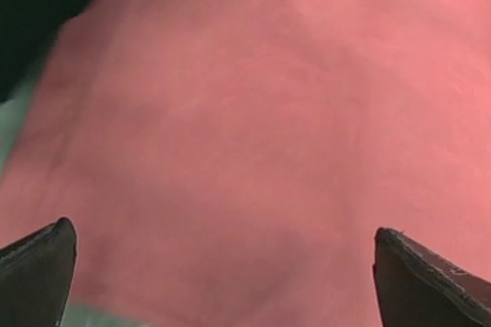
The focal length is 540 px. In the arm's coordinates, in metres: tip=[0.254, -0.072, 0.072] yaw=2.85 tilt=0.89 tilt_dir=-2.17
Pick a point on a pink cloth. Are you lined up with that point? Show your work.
Pink cloth: pixel (342, 39)
Going straight down, the gripper lands at: (173, 213)
Gap right in the image ≈ 0.070 m
Gap up in the image ≈ 0.071 m
Image right, in the arm's axes = (cos(yaw), sin(yaw)) = (cos(2.85), sin(2.85)) = (-0.958, 0.287)
Image up, in the arm's axes = (-sin(yaw), cos(yaw)) = (-0.287, -0.958)
Move = gap right × image right + gap up × image up = 0.070 × (-0.958, 0.287) + 0.071 × (-0.287, -0.958) = (-0.087, -0.048) m
New position = tip + move = (0.254, -0.072) + (-0.087, -0.048) = (0.167, -0.120) m
Length of the move = √((-0.087)² + (-0.048)²) = 0.099 m
Lined up (within 0.02 m)? 0.099 ≥ 0.02, so no
